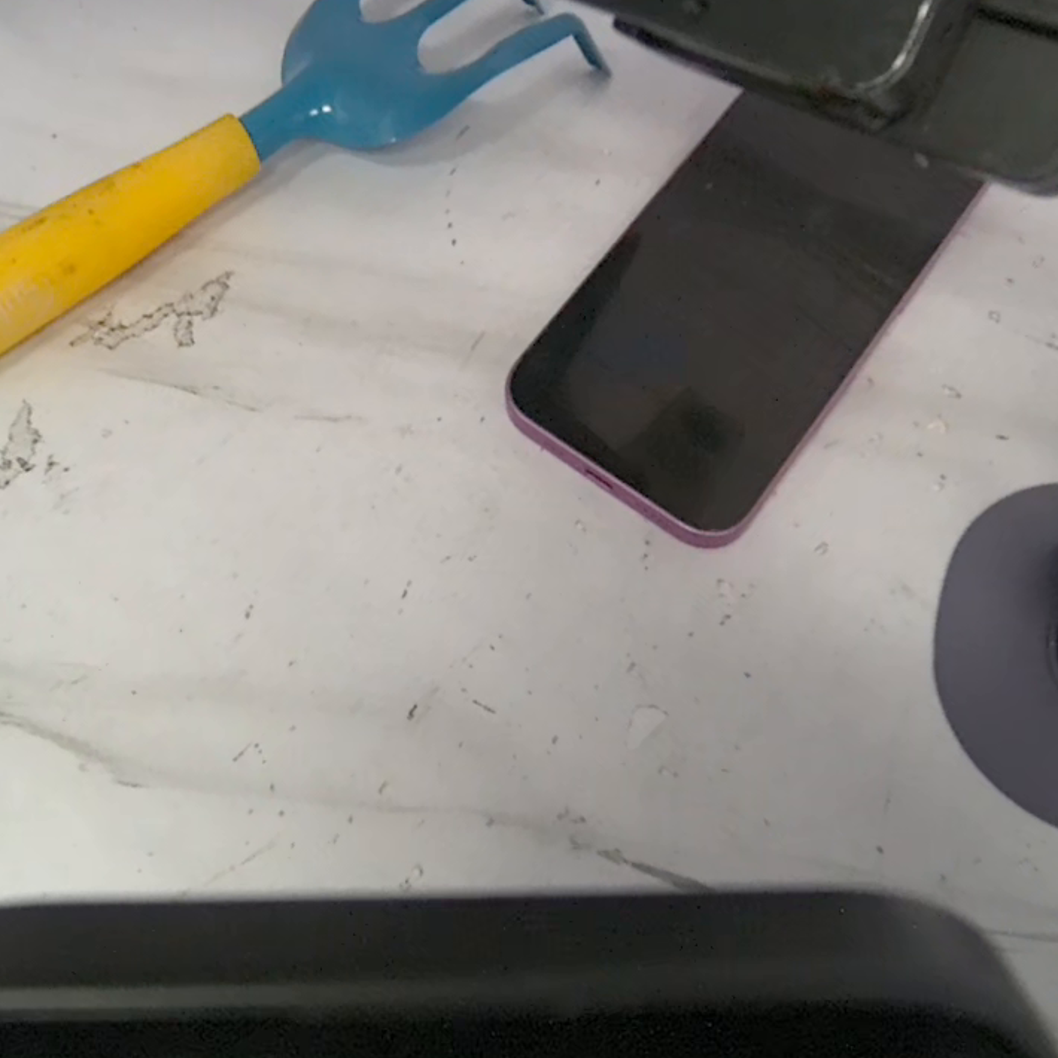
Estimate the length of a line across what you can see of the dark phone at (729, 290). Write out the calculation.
Physical size ≈ 7.0 cm
Edges: (634, 222), (849, 377)
Apparent size = √((849 - 634)² + (377 - 222)²) = 265 px
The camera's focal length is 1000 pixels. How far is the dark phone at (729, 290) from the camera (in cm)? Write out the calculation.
Depth = focal length × physical size / apparent size = 1000 × 7.0 / 265 = 26.4 cm
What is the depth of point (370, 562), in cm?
25.0
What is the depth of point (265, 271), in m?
0.288
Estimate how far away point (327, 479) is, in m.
0.260
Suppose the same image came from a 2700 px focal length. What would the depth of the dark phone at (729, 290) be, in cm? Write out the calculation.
Depth = focal length × physical size / apparent size = 2700 × 7.0 / 265 = 71.3 cm
